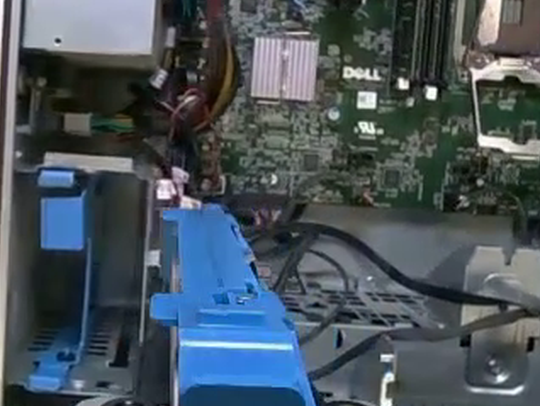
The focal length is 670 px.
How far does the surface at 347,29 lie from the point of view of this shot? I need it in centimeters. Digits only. 46.7
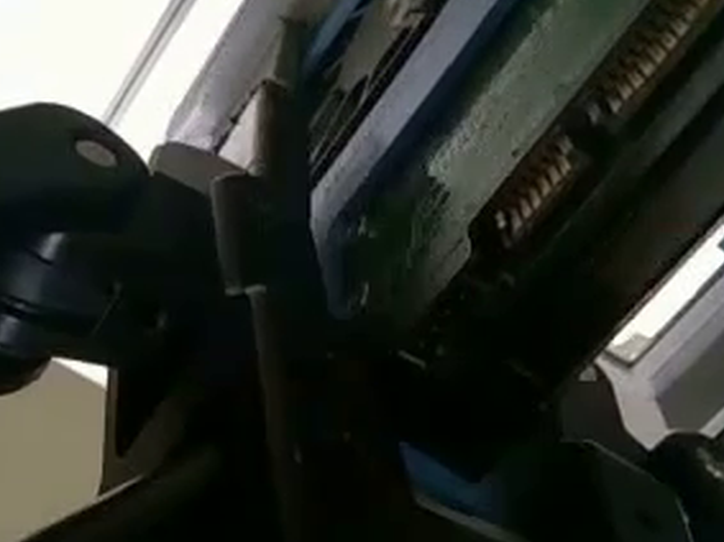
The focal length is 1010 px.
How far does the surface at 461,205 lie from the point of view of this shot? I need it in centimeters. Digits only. 10.4
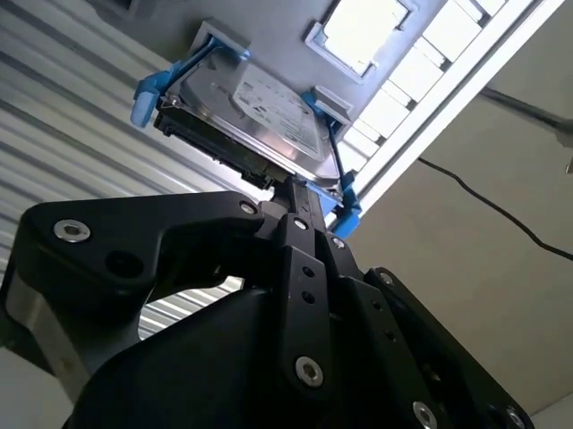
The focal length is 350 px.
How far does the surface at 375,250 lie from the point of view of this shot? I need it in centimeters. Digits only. 145.1
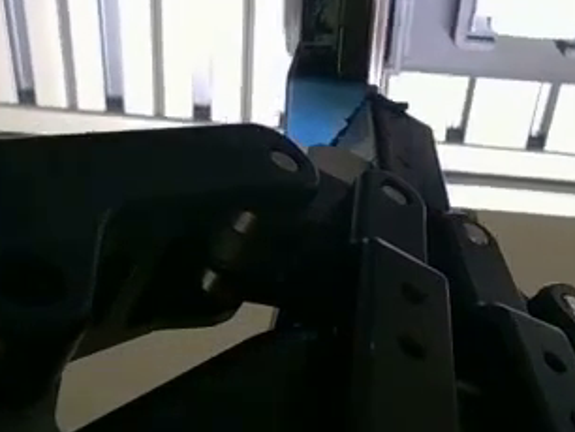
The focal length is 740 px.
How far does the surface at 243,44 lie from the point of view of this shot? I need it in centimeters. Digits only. 33.0
